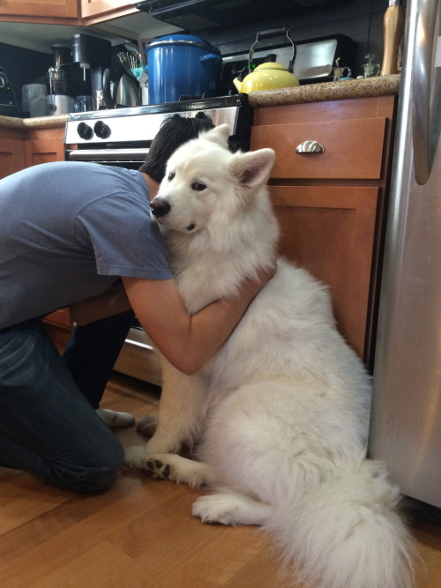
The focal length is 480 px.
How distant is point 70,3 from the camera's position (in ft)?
10.2

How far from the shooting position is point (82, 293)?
1.49m

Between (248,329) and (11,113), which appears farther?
(11,113)

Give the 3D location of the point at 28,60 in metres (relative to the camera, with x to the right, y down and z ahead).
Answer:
(-1.50, -1.82, 3.72)

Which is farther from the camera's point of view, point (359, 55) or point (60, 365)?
point (359, 55)

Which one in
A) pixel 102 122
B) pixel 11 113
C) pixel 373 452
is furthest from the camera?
pixel 11 113

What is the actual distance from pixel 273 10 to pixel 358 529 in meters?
2.55

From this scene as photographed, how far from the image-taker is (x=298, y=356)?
1455 mm

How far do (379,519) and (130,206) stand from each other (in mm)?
991

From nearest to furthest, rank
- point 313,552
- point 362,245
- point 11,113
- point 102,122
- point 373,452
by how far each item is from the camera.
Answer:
1. point 313,552
2. point 373,452
3. point 362,245
4. point 102,122
5. point 11,113

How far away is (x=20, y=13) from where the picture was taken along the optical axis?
3.10 meters

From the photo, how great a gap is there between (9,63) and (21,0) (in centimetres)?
66

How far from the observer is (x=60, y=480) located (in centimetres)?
145

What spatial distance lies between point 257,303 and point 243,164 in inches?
16.7

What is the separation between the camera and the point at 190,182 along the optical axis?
1.41m

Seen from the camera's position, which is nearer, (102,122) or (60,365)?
(60,365)

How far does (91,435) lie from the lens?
1.44 meters

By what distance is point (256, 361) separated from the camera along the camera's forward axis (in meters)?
1.48

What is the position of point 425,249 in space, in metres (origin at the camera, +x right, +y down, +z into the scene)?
(0.51, -0.11, 1.18)

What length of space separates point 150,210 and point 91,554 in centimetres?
92

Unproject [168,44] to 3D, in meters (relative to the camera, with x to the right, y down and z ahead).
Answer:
(-0.25, -1.22, 2.34)

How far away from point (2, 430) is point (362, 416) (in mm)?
1102

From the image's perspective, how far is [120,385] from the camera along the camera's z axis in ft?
7.57
